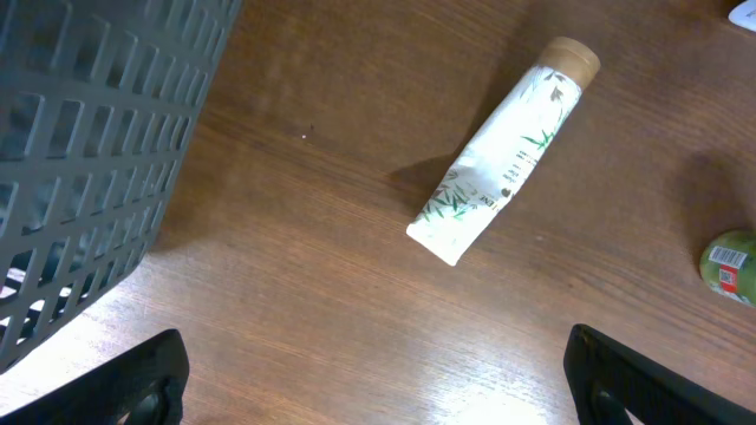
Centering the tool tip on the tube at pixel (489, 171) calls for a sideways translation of 9.7cm to the right.
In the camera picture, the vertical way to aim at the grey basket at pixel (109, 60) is up.
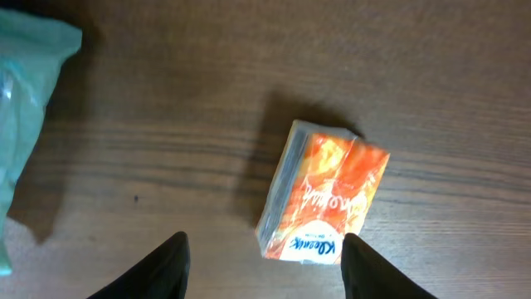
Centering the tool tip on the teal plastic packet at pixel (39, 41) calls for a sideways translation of 9.2cm to the left.
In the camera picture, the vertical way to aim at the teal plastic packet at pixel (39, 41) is up.
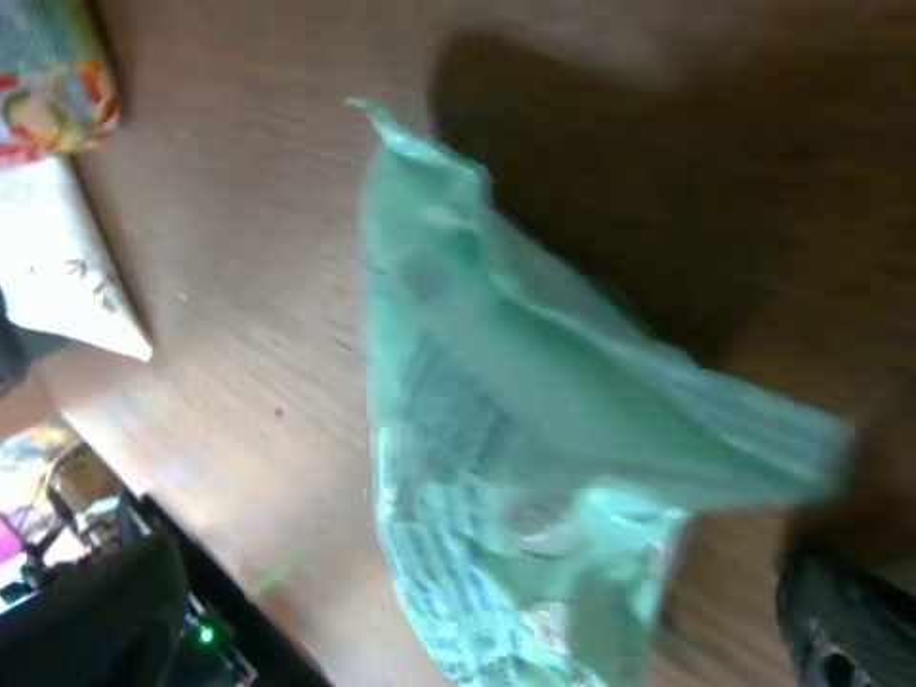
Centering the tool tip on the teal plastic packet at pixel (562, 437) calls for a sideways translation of 1.0cm to the right.
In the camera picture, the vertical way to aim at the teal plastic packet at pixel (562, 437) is up.
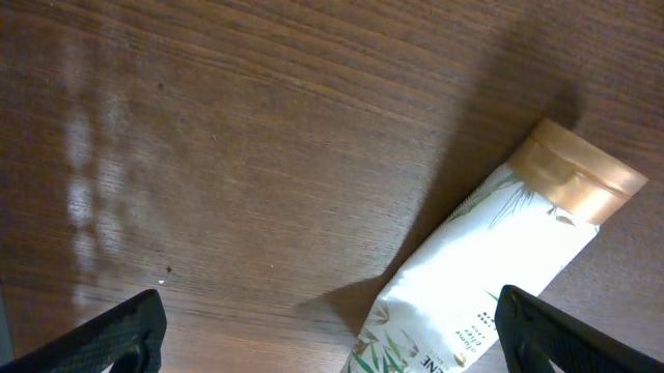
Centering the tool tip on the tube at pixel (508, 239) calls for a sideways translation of 8.2cm to the right.
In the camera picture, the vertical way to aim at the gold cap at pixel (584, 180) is up.
